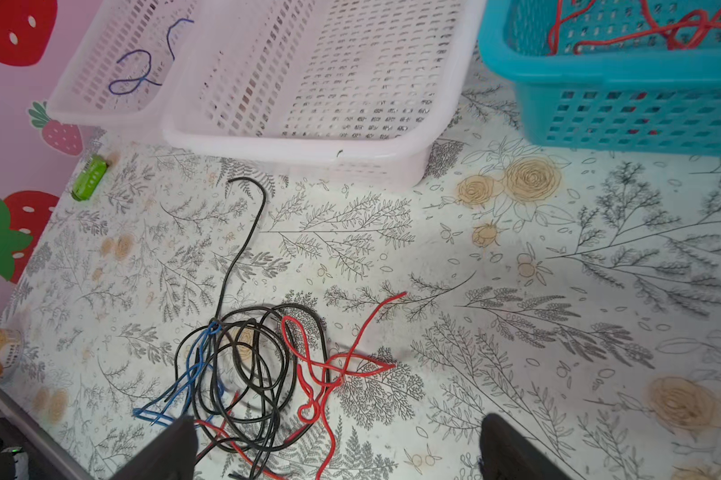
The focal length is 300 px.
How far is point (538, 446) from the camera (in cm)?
19.1
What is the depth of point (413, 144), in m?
0.17
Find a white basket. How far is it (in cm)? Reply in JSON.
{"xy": [318, 88], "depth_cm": 35.8}
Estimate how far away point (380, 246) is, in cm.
27.3
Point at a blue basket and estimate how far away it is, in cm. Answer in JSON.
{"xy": [629, 105], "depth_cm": 16.9}
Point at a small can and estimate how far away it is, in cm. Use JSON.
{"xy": [91, 174], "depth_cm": 49.7}
